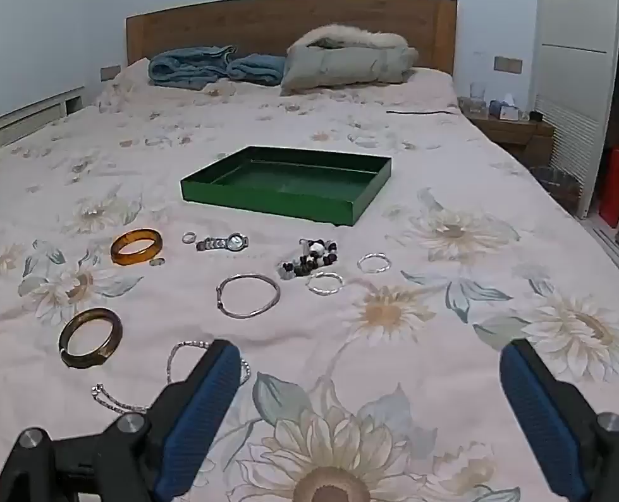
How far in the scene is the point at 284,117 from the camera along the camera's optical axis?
1.14m

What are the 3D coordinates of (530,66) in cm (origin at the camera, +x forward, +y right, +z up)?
(169.4, 117.6, 101.7)

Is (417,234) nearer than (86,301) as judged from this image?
No

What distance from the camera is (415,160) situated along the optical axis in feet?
2.44

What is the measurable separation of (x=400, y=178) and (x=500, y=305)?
35.7cm

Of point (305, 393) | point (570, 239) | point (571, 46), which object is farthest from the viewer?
point (571, 46)

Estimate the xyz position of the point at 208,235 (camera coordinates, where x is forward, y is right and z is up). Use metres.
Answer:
(0.508, -0.135, 0.020)

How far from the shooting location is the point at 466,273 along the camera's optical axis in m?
0.40

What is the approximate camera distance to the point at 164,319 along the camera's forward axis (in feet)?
1.20

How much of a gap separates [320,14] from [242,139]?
4.007ft

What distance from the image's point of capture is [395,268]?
0.42 metres

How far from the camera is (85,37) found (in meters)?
1.92

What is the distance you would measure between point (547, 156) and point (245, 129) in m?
1.41

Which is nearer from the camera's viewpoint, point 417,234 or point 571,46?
point 417,234

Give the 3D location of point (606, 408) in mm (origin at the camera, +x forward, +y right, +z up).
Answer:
(221, 226, -130)

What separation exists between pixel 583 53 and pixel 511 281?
150.9 centimetres

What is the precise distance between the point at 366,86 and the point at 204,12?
108.2cm

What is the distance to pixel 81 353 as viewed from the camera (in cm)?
32.4

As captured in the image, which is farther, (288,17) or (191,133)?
(288,17)

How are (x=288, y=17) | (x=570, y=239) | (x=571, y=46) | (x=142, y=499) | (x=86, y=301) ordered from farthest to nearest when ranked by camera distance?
(x=288, y=17), (x=571, y=46), (x=570, y=239), (x=86, y=301), (x=142, y=499)

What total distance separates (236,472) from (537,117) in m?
1.97

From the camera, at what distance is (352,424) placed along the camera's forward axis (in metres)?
0.26

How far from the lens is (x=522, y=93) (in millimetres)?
1783
